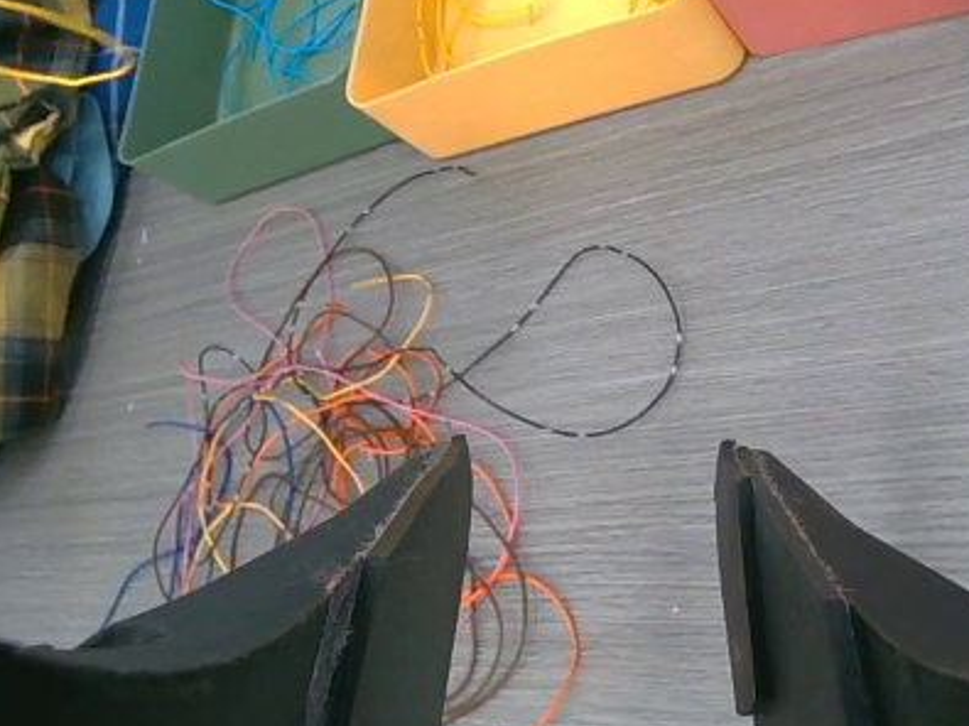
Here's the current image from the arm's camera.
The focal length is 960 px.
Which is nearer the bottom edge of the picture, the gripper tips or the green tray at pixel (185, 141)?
The gripper tips
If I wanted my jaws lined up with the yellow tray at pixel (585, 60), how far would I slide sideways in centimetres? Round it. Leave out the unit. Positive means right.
-1
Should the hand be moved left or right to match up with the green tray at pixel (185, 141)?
left
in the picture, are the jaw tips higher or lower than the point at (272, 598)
Higher
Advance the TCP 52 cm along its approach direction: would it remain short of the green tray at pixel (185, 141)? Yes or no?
No
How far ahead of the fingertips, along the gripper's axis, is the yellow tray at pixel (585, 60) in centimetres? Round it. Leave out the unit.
27
